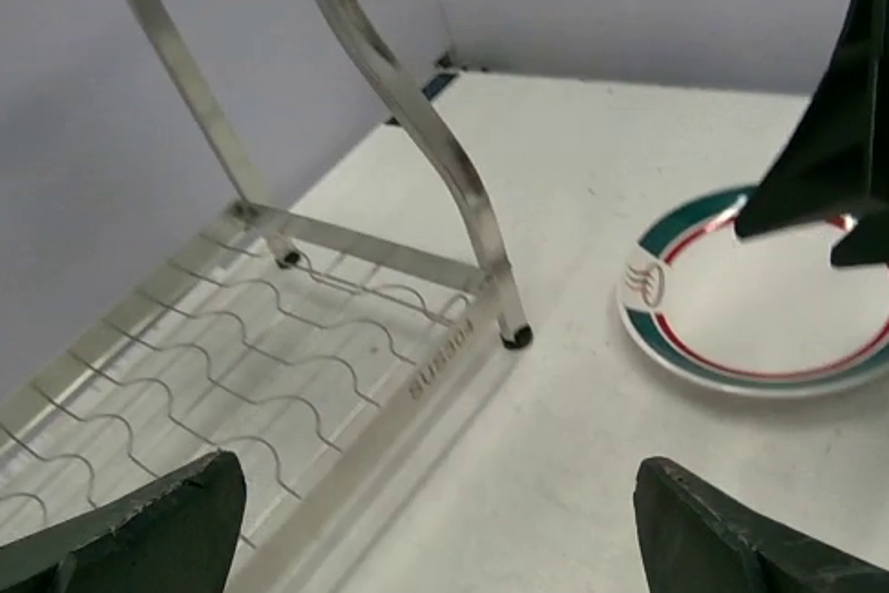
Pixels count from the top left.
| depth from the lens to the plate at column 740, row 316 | 48.1 cm |
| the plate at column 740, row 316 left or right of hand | right |
